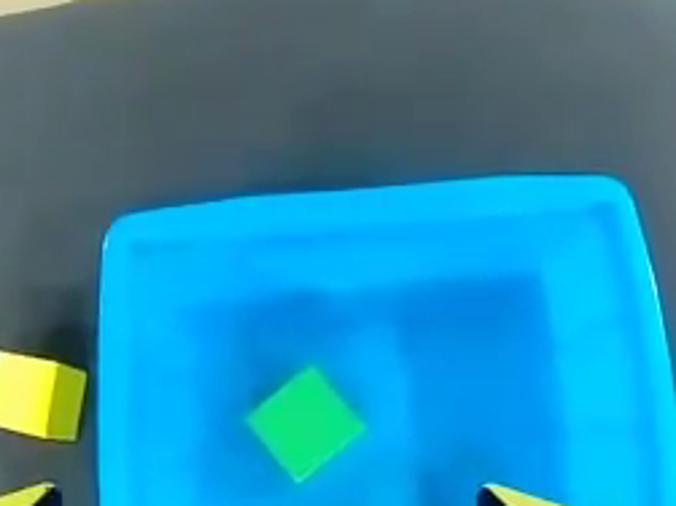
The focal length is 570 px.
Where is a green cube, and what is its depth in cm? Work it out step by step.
Position in the image: (305, 421)
Edges: (277, 390), (332, 456)
Size in pixels = √((332 − 277)² + (456 − 390)²) = 86 px
Real size ≈ 2.8 cm
Depth = focal length × real size ÷ size in pixels = 570 × 2.8 ÷ 86 = 18.6 cm
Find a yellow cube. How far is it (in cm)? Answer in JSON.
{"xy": [36, 396], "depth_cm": 20.1}
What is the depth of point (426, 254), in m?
0.193
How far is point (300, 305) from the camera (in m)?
0.227
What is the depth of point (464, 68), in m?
0.256
